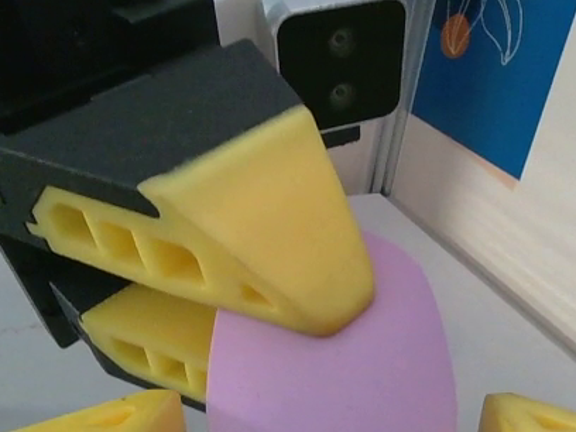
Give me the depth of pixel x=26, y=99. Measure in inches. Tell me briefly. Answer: From where the picture was taken, pixel x=26, y=99 is about 4.8 in away.
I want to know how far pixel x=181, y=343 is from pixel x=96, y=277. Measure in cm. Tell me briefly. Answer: The segment joining pixel x=181, y=343 and pixel x=96, y=277 has a length of 3.5 cm.
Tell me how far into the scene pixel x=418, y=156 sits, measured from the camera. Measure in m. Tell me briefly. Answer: Pixel x=418, y=156 has a depth from the camera of 0.859 m.
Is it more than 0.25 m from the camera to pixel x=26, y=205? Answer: No
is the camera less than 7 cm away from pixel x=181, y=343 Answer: No
